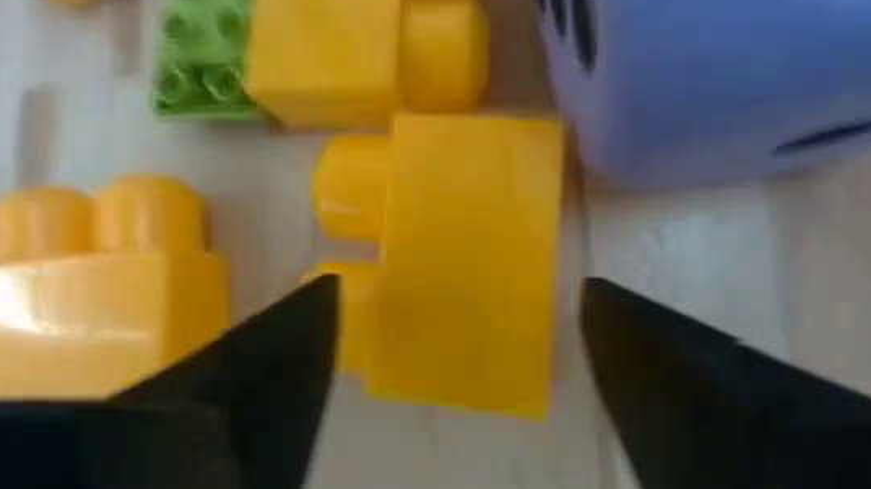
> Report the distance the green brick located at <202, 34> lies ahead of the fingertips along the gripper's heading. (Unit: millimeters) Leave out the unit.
57
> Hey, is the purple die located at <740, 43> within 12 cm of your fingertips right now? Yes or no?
Yes.
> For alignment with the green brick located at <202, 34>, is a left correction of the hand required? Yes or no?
Yes.
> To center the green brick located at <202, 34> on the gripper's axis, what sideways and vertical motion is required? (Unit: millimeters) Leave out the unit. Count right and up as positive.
-69, 49
